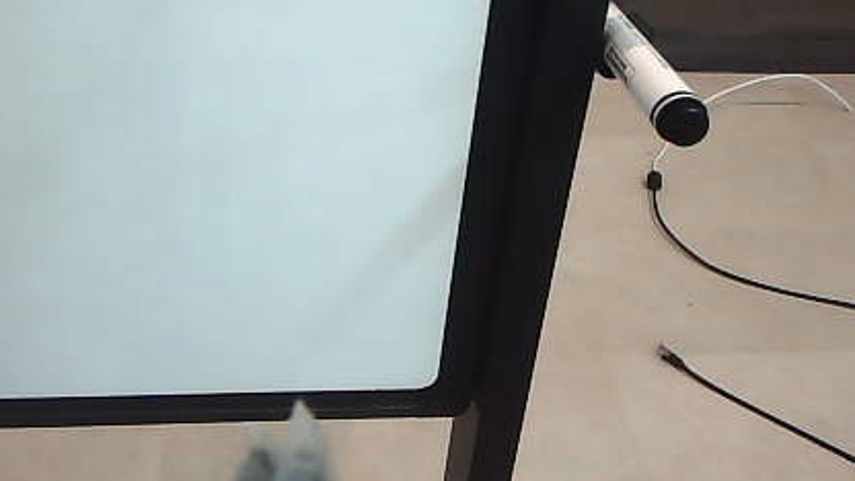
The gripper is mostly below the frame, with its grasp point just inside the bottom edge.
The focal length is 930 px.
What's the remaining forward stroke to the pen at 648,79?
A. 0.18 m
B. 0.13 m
A.
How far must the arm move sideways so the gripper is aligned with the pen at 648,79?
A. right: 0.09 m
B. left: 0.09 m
A.
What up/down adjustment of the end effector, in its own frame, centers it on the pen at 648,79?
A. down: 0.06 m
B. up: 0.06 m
A.
